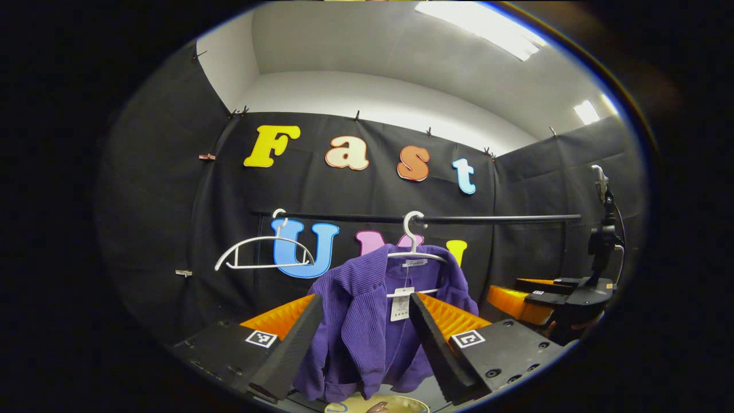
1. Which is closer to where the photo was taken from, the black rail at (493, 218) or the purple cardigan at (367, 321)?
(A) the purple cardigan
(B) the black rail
A
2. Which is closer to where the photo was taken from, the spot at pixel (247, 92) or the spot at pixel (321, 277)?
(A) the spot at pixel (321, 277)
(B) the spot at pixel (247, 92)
A
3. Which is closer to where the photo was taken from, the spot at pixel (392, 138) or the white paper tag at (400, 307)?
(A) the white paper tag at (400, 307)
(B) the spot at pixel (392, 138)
A
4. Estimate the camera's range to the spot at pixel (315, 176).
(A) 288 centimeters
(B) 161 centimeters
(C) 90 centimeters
C
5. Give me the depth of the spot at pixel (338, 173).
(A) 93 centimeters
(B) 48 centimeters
A
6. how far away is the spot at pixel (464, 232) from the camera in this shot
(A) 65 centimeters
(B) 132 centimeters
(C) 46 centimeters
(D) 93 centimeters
D
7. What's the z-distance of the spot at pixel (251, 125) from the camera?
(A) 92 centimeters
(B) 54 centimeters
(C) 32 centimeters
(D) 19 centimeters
A
